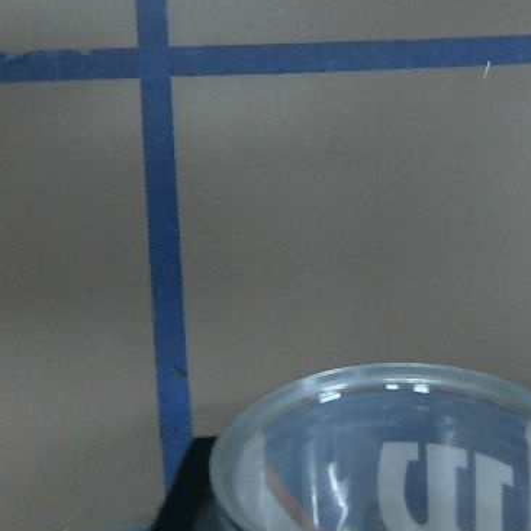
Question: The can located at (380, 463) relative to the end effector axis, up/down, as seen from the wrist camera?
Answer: 3cm down.

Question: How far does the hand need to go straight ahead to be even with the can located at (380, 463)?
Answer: About 7cm.

